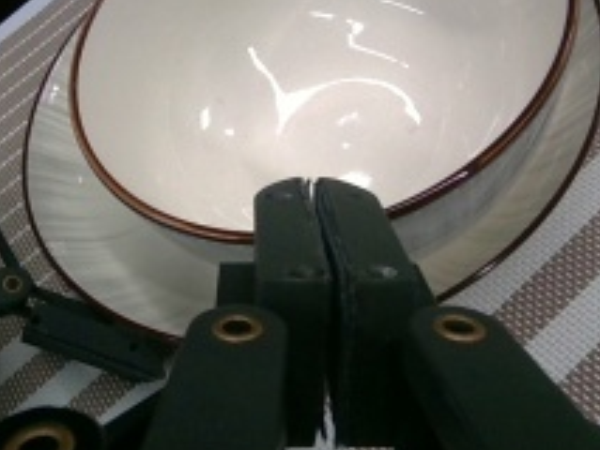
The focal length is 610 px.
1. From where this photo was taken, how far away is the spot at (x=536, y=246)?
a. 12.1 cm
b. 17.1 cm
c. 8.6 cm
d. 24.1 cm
b.
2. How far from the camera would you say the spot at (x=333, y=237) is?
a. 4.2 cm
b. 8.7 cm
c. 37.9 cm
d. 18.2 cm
b.
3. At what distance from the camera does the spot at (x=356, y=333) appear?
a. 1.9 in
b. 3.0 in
b.
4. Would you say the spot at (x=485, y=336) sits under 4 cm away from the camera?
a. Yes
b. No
b.
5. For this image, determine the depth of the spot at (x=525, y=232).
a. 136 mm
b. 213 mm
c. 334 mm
a.
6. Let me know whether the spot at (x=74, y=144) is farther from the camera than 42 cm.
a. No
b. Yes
a.
